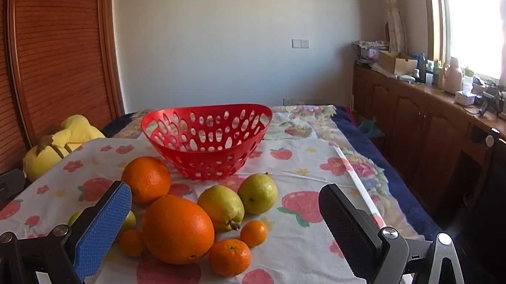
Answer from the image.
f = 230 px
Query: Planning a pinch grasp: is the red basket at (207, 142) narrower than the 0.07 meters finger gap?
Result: No
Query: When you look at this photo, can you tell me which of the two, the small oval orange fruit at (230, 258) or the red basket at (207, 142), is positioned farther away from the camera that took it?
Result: The red basket
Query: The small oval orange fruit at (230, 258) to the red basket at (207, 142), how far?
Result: 13.0 inches
